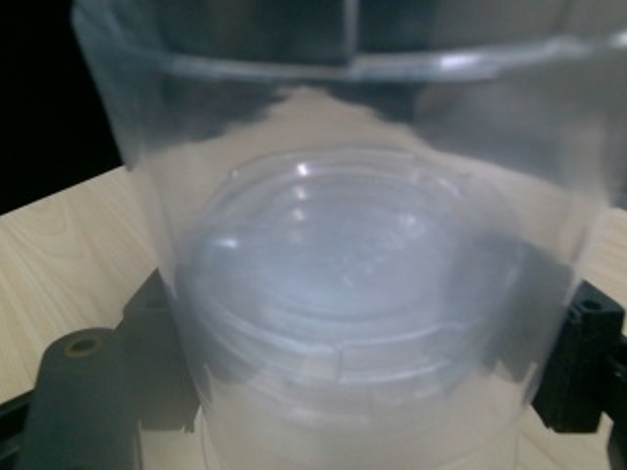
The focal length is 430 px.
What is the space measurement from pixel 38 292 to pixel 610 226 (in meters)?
0.443

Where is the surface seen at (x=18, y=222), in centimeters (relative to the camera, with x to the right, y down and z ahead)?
(-26.9, -1.2, 38.5)

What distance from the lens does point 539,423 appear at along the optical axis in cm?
22.1

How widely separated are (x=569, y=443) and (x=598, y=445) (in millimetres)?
14

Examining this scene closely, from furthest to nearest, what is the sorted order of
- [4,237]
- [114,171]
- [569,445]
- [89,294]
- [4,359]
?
[114,171], [4,237], [89,294], [4,359], [569,445]

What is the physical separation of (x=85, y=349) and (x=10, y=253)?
1.173ft

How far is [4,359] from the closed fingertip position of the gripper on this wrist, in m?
0.268

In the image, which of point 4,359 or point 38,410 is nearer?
point 38,410

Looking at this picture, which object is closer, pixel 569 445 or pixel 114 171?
pixel 569 445

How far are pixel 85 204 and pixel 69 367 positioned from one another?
1.273ft

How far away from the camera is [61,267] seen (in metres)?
0.334

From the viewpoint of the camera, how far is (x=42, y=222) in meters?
0.382

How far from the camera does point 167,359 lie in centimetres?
7.6

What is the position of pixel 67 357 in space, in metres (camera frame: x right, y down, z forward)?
(-0.037, 0.018, 0.063)

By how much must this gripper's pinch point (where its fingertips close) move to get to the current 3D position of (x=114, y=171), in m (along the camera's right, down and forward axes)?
(-0.218, -0.075, 0.333)

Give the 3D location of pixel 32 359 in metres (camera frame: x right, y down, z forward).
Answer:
(-0.178, 0.079, 0.267)

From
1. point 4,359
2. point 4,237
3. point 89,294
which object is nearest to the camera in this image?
point 4,359

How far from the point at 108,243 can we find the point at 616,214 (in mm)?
419

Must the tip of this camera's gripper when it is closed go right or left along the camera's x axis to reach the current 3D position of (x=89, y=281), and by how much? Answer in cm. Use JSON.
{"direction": "left", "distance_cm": 17.8}

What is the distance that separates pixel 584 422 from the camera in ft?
0.251

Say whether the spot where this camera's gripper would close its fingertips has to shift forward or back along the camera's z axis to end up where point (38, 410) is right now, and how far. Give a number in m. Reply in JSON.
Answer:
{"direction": "back", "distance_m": 0.059}

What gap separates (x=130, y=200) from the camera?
400 millimetres

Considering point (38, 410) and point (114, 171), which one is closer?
point (38, 410)

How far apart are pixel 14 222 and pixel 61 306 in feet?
0.462

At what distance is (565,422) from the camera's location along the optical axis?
7.7 centimetres

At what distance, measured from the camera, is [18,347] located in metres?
0.275

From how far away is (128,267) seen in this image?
12.96 inches
